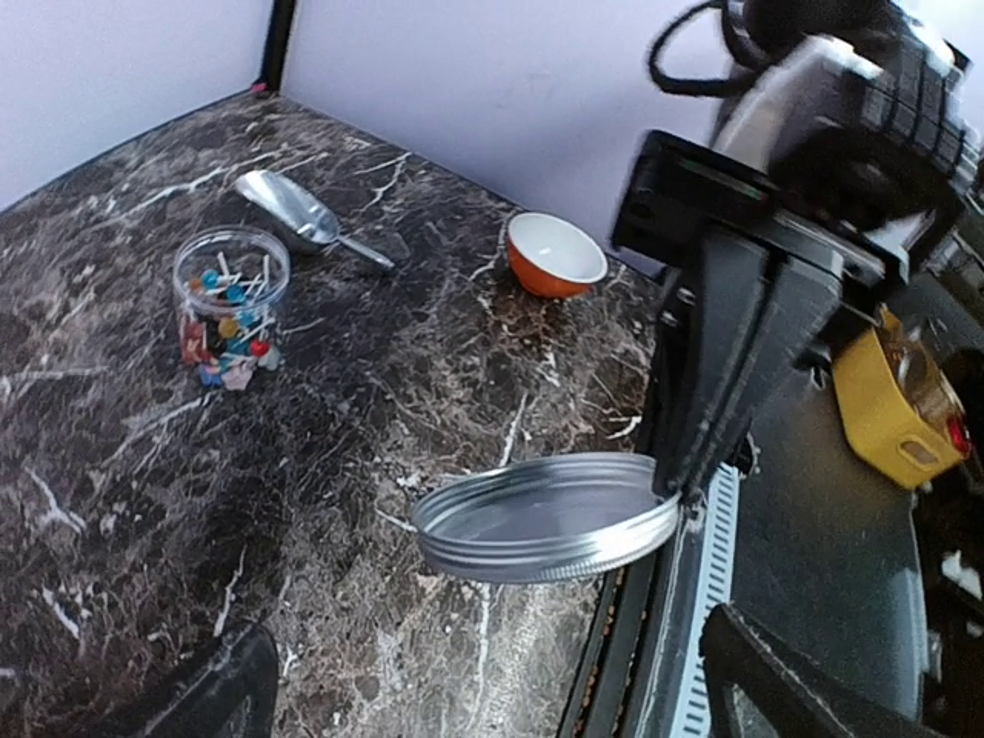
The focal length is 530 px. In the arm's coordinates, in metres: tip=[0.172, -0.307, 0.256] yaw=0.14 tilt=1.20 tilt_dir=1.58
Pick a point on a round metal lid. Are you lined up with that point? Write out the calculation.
Round metal lid: pixel (572, 515)
Spot straight below the gripper: (359, 728)
Error right in the picture ~ 0.045 m
Error up in the picture ~ 0.058 m
Picture right, in the arm's axes = (cos(yaw), sin(yaw)) = (cos(0.14), sin(0.14)) = (0.990, 0.140)
Picture up, in the arm's axes = (-sin(yaw), cos(yaw)) = (-0.140, 0.990)
Move = error right * picture right + error up * picture up = 0.045 * (0.990, 0.140) + 0.058 * (-0.140, 0.990) = (0.036, 0.064) m
New position = tip + move = (0.172, -0.307) + (0.036, 0.064) = (0.208, -0.243) m
Distance to move = sqrt(0.036**2 + 0.064**2) = 0.073 m
Lined up (within 0.02 m)? 0.073 >= 0.02, so no
